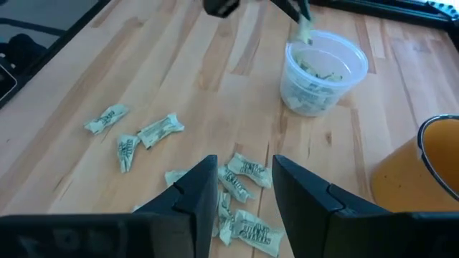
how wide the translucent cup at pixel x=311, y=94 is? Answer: 11.8 centimetres.
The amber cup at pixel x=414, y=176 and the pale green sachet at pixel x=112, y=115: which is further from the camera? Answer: The pale green sachet.
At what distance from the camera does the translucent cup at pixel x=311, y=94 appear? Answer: 29.8 centimetres.
